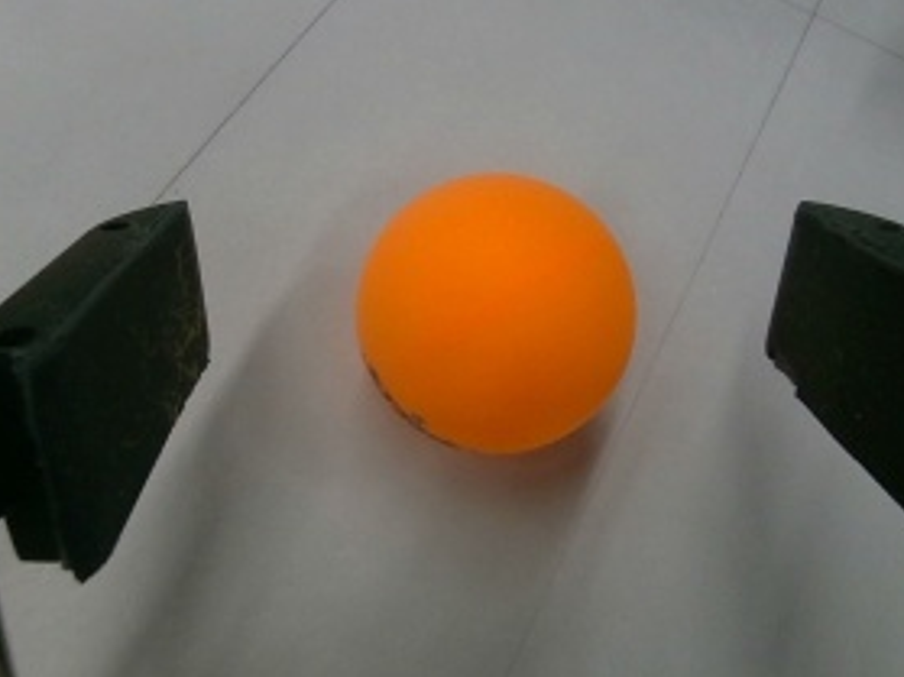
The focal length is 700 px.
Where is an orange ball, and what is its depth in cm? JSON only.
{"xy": [497, 312], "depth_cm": 8.5}
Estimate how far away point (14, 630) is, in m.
0.096
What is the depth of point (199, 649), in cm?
9.8
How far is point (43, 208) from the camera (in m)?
0.121
